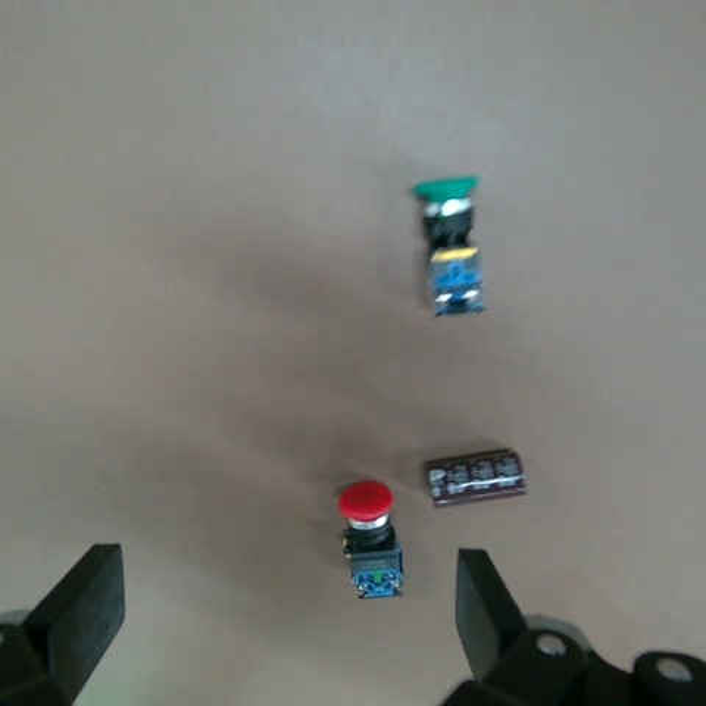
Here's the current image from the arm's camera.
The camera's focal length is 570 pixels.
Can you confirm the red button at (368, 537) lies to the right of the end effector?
yes
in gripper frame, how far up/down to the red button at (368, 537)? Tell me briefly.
The gripper should go 9.1 cm down.
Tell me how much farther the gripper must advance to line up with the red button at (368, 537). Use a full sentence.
The fingertips would draw even with the red button at (368, 537) after a forward move of 21.7 cm.
